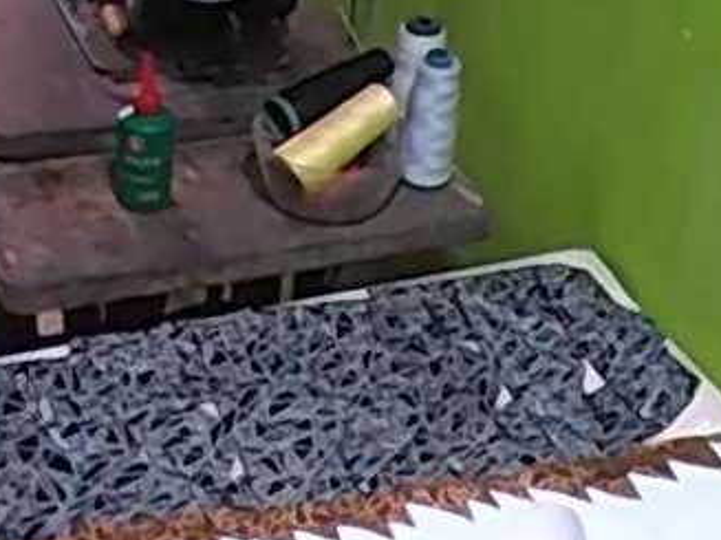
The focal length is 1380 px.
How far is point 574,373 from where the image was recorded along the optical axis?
94.4cm

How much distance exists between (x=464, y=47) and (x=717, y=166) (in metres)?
0.40

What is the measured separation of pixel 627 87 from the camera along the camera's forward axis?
1.05 metres

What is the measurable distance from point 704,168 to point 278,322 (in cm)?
31.2

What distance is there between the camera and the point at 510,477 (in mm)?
851

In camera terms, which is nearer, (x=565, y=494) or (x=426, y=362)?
(x=565, y=494)

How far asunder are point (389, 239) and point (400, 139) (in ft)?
0.28

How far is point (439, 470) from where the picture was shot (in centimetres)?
84.9

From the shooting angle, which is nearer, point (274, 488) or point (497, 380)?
point (274, 488)

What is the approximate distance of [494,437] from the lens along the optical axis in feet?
2.89

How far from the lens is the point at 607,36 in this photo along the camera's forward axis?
105.9cm

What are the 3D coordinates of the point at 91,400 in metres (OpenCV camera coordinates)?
(-0.163, 0.079, 0.861)

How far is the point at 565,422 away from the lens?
90.5 cm

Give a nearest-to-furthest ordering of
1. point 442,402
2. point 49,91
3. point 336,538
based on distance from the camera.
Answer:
1. point 336,538
2. point 442,402
3. point 49,91

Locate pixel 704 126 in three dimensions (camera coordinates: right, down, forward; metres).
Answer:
(0.238, -0.099, 0.935)

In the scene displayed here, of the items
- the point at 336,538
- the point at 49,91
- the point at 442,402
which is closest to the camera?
the point at 336,538

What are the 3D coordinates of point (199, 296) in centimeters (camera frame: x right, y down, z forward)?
(-12.2, 2.0, 106.3)

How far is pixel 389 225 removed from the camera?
110.3 centimetres

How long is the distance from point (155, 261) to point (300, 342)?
159mm

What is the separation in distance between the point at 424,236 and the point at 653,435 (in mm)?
287

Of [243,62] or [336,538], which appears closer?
[336,538]

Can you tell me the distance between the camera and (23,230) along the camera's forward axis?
107.5cm

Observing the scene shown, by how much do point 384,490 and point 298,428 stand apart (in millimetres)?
70
